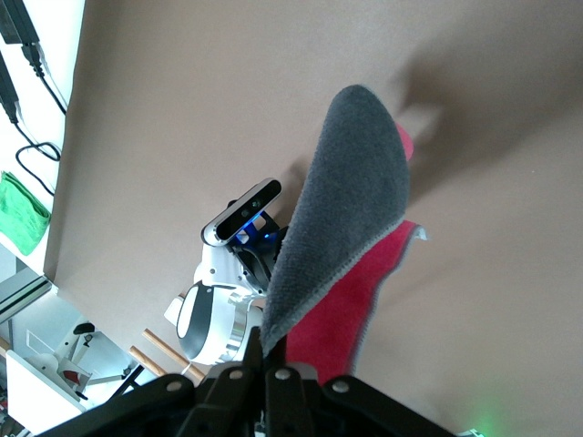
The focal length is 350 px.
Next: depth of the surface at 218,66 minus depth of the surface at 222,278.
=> around 0.072 metres
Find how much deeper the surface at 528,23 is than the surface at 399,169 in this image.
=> around 0.123 metres
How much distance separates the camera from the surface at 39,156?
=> around 0.749 metres
